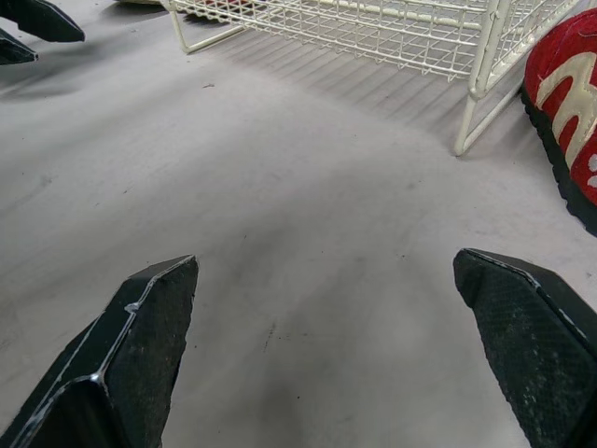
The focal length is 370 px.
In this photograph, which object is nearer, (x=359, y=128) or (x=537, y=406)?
(x=537, y=406)

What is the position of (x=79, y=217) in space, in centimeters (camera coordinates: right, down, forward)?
(-10.2, -0.5, 16.8)

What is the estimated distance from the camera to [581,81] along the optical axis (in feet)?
0.501

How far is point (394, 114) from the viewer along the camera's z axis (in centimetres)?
20.2

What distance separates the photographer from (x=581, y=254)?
129 mm

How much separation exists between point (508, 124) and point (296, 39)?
16.8 cm

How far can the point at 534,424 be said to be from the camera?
7.0 cm

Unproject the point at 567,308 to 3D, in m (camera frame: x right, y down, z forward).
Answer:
(0.049, 0.014, 0.065)

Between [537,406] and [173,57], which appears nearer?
[537,406]

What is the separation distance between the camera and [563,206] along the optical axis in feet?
0.478

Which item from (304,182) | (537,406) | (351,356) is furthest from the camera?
(304,182)

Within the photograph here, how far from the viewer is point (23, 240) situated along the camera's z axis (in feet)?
0.528

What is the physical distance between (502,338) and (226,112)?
7.46 inches

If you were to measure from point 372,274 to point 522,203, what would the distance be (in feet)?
0.242

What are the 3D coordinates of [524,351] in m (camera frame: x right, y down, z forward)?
(0.046, 0.025, 0.072)

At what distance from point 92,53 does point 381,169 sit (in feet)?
0.905

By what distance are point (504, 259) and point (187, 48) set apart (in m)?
0.281

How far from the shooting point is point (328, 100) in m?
0.219

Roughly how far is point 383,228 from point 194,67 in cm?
20.2

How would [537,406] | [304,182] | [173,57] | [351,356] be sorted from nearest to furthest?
[537,406] → [351,356] → [304,182] → [173,57]

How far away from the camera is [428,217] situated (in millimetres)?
147

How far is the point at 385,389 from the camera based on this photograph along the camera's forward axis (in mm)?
106

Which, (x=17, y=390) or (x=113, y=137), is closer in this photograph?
(x=17, y=390)
